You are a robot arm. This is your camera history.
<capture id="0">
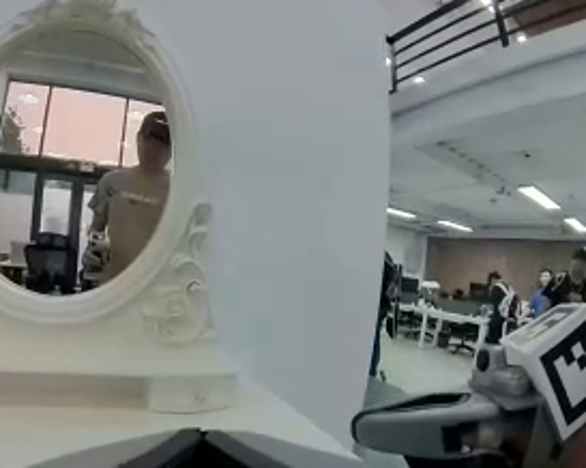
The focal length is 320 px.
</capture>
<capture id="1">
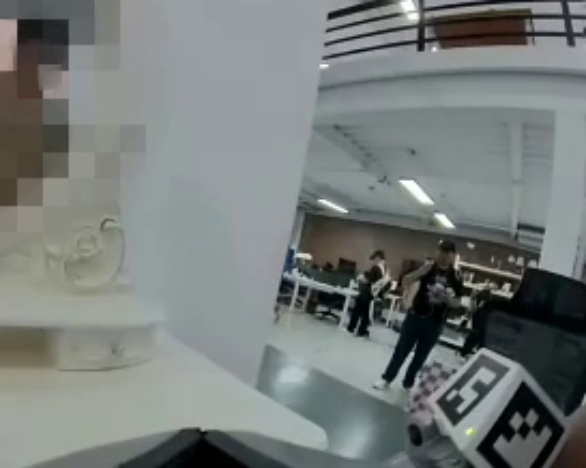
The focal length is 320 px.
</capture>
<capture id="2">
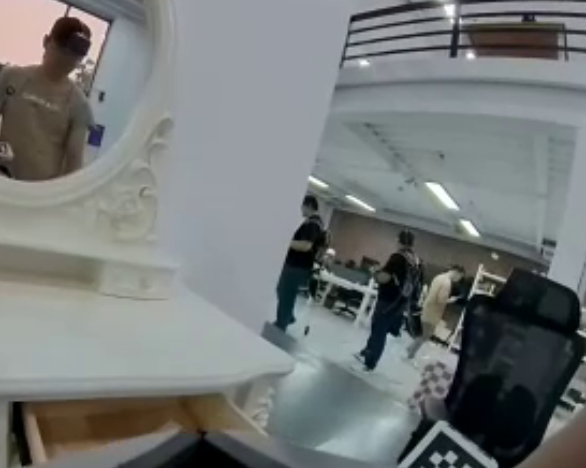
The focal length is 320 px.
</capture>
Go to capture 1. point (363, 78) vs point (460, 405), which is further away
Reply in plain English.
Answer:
Out of point (363, 78) and point (460, 405), the one further from the camera is point (363, 78).
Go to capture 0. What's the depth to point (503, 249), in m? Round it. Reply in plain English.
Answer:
Seen from the camera, point (503, 249) lies at a depth of 5.2 m.
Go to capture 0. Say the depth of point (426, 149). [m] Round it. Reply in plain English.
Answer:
From the lens, point (426, 149) is about 4.1 m away.
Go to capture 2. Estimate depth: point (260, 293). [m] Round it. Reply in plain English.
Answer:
The camera is separated from point (260, 293) by 1.2 m.
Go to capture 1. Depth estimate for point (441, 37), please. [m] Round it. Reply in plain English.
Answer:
The camera's distance to point (441, 37) comes out to 3.2 m.
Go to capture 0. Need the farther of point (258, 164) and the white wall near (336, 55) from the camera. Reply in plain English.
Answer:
Comparing the white wall near (336, 55) and point (258, 164), the more distant object is the white wall near (336, 55).
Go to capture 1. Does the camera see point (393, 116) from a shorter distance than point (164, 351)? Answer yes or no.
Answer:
no
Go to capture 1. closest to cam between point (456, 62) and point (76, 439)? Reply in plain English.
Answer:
Looking at point (456, 62) and point (76, 439), what sits nearer the lens is point (76, 439).
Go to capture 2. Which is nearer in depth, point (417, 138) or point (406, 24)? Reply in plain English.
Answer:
In the comparison between point (417, 138) and point (406, 24), the closer to the camera is point (406, 24).
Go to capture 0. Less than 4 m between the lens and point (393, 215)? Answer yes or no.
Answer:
no
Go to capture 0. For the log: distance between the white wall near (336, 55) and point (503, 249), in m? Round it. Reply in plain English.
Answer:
The direct distance between the white wall near (336, 55) and point (503, 249) works out to 5.4 m.
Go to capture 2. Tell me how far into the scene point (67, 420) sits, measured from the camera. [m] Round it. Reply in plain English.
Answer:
From where the picture was taken, point (67, 420) is about 0.4 m away.
